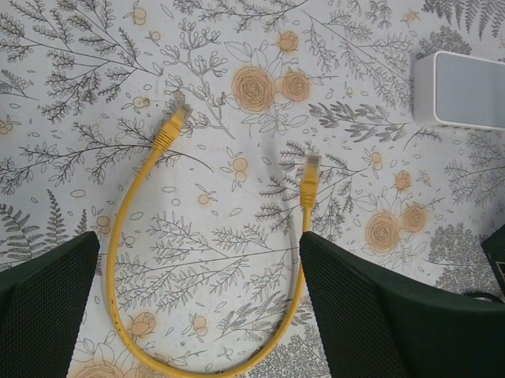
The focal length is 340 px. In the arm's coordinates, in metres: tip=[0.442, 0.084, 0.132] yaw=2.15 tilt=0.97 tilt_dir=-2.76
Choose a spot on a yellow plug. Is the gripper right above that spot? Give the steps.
Yellow plug: pixel (170, 131)
Going straight down, the gripper lands at: (159, 226)
Error right in the picture ≈ 0.005 m
Error up in the picture ≈ 0.072 m
Picture right, in the arm's axes = (cos(yaw), sin(yaw)) = (cos(2.15), sin(2.15)) = (-0.547, 0.837)
Picture up, in the arm's axes = (-sin(yaw), cos(yaw)) = (-0.837, -0.547)
Move = error right × picture right + error up × picture up = 0.005 × (-0.547, 0.837) + 0.072 × (-0.837, -0.547) = (-0.063, -0.035) m
New position = tip + move = (0.442, 0.084) + (-0.063, -0.035) = (0.379, 0.049) m
Length of the move = √((-0.063)² + (-0.035)²) = 0.072 m
Lined up (within 0.02 m)? 0.072 ≥ 0.02, so no
